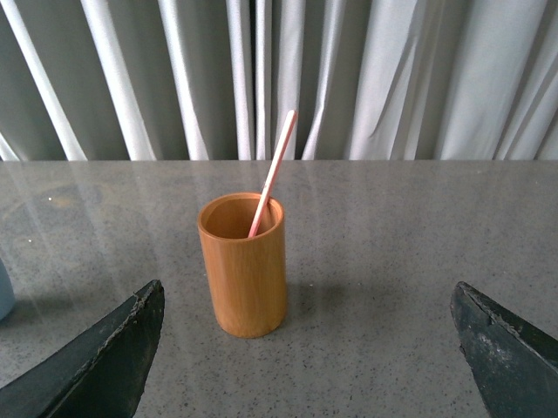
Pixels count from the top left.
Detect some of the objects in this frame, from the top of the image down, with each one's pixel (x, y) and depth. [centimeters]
1. white curtain: [84, 79], 66.7 cm
2. pink straw: [291, 117], 32.6 cm
3. orange cup: [246, 276], 31.2 cm
4. blue cup: [7, 297], 37.5 cm

